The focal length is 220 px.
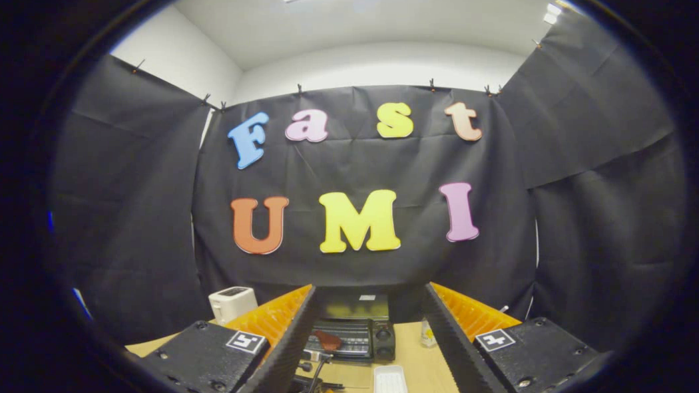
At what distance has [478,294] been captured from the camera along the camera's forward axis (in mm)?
777

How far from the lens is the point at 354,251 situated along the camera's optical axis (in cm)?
91.4

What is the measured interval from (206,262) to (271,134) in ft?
2.694

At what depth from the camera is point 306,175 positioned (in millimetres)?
1020

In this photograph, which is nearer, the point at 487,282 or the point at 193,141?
the point at 487,282

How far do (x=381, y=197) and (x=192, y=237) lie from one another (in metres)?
0.949

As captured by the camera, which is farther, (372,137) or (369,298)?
(372,137)

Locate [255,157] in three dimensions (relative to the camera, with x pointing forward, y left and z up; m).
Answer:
(1.022, 0.489, 0.233)

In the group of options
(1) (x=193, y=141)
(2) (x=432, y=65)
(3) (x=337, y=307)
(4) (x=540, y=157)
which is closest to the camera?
(3) (x=337, y=307)

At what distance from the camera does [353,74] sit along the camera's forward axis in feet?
4.730

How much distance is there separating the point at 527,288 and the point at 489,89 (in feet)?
4.847

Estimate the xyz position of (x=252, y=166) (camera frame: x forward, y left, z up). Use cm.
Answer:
(102.4, 50.6, 17.9)

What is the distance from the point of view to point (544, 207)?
70.8 cm

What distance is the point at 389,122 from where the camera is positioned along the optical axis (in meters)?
1.038

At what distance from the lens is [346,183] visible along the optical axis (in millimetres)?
997

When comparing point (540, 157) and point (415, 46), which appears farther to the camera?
point (415, 46)

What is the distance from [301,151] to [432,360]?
1.131 metres

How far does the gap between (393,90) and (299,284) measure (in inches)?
50.19

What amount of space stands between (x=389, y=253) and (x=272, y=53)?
2.241 metres

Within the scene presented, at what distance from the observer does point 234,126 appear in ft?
3.452

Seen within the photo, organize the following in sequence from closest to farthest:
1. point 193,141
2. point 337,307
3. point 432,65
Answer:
point 337,307 < point 193,141 < point 432,65

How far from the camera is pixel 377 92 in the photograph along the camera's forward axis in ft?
3.590

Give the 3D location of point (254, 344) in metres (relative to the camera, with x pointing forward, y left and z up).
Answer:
(0.064, 0.044, -0.073)
